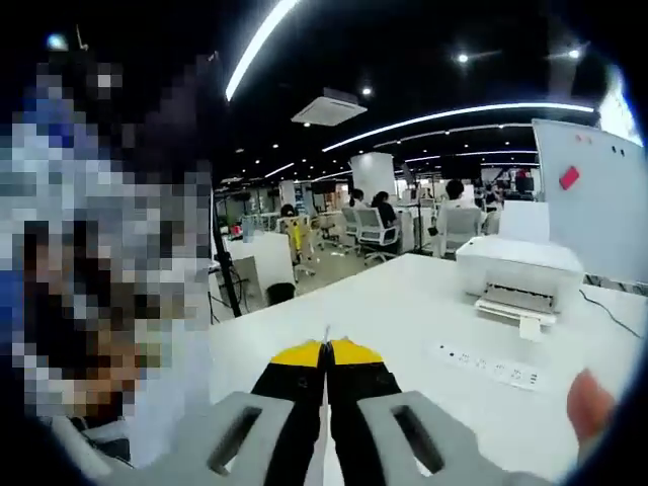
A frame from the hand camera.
Which is the far one, pixel (392, 351) or pixel (265, 83)? Tell me briefly.

Ranking pixel (392, 351) and pixel (265, 83) by depth, the farther comes out as pixel (265, 83).

Pixel (331, 280) to pixel (265, 83), how far? Tell me briefly.

Pixel (331, 280) and pixel (265, 83) are 2.90 m apart.

Tell me whether pixel (272, 294) is closer to the camera than pixel (480, 298). Return a boolean.

False

Tell me how far it is between pixel (256, 291) and pixel (392, 351). Tell me briefly.

The 3D distance between pixel (256, 291) and pixel (392, 351) comes to 1.85 m.

How far from the camera would you say pixel (282, 70) is? Tell me briefly.

In this image, the depth of pixel (282, 70) is roughly 1.96 m.

